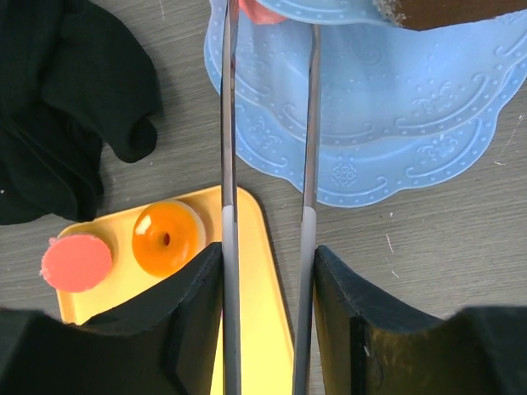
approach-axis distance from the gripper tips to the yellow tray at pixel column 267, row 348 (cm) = 3.3
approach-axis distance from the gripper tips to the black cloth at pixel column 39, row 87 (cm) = 19.9
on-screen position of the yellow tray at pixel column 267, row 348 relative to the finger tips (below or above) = below
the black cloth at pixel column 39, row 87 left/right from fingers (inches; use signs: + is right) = -7.8
